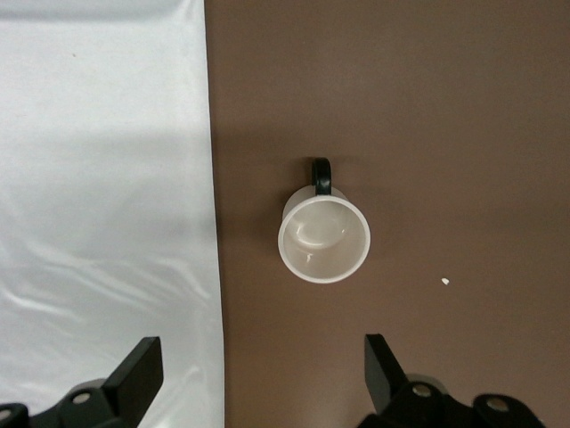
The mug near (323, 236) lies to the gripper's right.
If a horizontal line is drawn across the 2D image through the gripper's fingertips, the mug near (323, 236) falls above it.
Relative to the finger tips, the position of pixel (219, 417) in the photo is lower.
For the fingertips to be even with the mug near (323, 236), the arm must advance 0.282 m.
